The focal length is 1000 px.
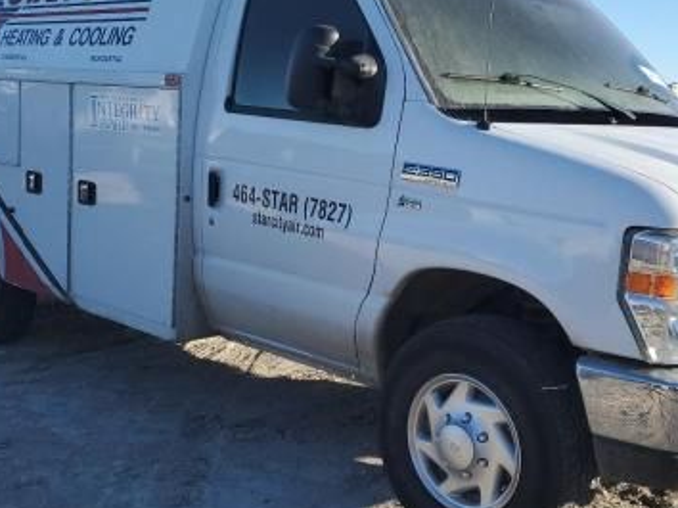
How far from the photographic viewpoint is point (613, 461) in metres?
3.30

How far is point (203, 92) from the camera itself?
4808 millimetres

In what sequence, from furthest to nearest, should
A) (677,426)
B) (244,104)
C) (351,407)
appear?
(351,407)
(244,104)
(677,426)

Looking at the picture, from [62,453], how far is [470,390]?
2.15 meters

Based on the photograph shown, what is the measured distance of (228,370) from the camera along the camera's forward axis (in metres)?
6.24

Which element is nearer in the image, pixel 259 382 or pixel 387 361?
pixel 387 361

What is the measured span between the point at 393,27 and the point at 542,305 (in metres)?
1.31

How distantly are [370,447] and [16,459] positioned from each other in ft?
5.42

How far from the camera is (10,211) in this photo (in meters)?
6.24

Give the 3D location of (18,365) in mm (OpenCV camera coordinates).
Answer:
(-1977, 684, 6327)

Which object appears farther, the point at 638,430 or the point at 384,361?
the point at 384,361

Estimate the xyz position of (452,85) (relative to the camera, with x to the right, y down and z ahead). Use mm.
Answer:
(452, -669, 3916)

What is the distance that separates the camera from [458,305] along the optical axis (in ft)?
13.2

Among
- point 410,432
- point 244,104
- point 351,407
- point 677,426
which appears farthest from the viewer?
point 351,407

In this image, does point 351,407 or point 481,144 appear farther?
point 351,407

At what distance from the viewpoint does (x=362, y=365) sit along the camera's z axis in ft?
13.9

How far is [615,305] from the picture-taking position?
3.20 meters

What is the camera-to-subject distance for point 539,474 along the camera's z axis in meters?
3.45

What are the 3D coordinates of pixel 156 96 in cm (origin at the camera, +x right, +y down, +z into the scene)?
(-90, -78, 498)

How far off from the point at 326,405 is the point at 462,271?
210 centimetres

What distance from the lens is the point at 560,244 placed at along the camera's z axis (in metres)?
3.35

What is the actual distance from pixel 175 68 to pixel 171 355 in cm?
230

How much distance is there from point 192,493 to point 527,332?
1700 mm
